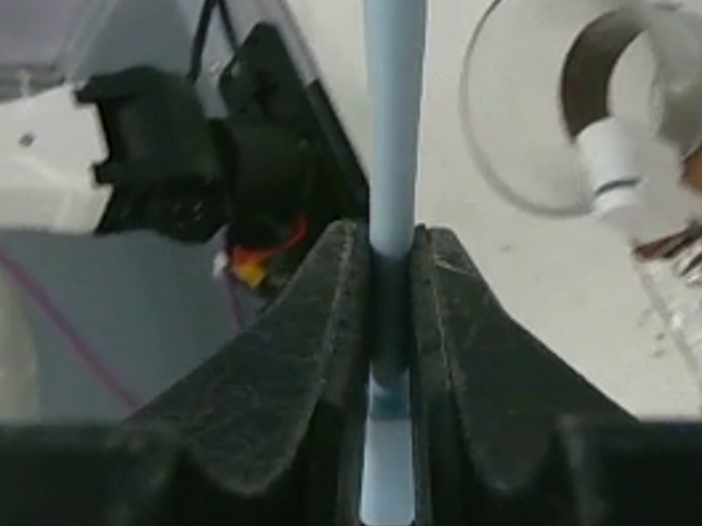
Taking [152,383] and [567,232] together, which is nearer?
[567,232]

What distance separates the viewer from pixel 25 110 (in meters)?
0.541

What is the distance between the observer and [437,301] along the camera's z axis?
0.360 ft

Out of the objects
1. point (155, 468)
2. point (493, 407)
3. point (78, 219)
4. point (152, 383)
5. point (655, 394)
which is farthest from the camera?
point (152, 383)

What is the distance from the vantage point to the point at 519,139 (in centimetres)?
37.1

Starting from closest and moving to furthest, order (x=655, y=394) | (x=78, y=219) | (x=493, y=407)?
(x=493, y=407)
(x=655, y=394)
(x=78, y=219)

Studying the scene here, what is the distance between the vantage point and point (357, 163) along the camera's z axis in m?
0.628

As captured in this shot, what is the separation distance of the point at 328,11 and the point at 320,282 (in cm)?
55.0

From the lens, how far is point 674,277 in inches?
13.91

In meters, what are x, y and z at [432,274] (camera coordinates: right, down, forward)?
(0.009, 0.001, 0.118)

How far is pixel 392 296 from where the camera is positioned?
0.135 metres

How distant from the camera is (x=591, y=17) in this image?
36.7 cm

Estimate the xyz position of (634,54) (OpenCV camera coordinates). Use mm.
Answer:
(110, -81, 395)

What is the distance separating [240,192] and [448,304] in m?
0.501

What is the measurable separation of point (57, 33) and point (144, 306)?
25.9 centimetres

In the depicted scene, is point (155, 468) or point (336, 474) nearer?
point (155, 468)

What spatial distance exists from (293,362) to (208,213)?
50.3cm

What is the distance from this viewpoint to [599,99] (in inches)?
15.55

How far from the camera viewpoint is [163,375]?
0.801m

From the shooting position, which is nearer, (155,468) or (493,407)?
(155,468)

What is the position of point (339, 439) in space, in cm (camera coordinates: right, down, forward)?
(-0.1, 1.4, 8.5)
